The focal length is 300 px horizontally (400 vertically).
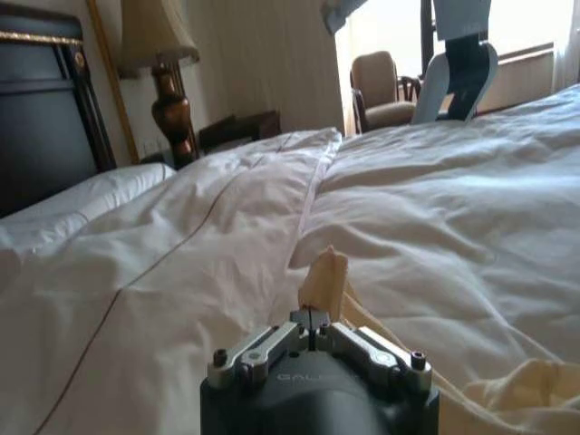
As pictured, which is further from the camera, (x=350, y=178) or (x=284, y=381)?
(x=350, y=178)

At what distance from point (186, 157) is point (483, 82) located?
61.49 inches

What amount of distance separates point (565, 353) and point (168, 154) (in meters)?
1.64

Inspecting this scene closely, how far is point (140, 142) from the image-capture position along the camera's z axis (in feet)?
5.62

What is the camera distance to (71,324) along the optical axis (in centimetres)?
34.7

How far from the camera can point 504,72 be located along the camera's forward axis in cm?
333.9

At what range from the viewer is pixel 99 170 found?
140.5cm

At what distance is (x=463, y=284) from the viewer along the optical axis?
33.4 centimetres

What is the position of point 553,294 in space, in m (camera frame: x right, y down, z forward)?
(0.268, 0.057, 0.302)

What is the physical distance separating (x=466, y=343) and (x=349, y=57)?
129.54 inches

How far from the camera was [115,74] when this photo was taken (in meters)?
1.57

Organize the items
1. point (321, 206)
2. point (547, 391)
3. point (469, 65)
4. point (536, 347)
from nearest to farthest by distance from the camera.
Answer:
point (547, 391) → point (536, 347) → point (321, 206) → point (469, 65)

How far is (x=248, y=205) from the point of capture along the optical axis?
57.5 cm

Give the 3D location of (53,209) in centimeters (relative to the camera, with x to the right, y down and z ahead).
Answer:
(-72.4, -2.5, 87.8)

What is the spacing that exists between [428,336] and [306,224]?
309mm

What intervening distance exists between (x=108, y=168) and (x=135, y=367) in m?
1.42

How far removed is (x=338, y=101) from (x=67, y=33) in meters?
2.16

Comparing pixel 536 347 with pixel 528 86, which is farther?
pixel 528 86

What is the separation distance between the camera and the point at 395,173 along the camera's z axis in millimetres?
705

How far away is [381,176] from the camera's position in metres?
0.71

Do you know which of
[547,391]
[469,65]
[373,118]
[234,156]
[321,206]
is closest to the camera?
[547,391]

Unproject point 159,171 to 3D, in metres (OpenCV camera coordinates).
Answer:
(-0.539, -0.148, 1.177)

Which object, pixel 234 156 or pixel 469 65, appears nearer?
pixel 234 156
